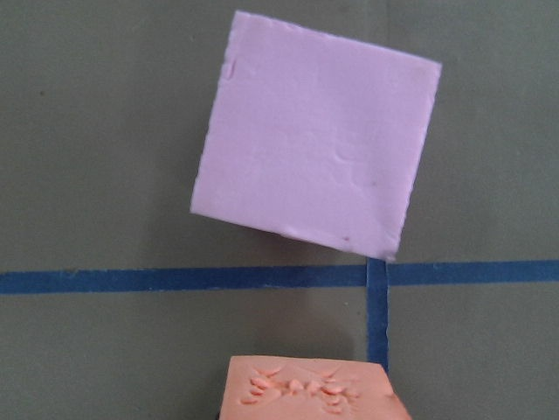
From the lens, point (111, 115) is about 17.2cm away.
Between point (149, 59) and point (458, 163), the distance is 14.0cm.
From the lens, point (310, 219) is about 11.8cm away.
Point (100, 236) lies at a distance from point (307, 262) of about 9.0cm.
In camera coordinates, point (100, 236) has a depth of 17.4cm.
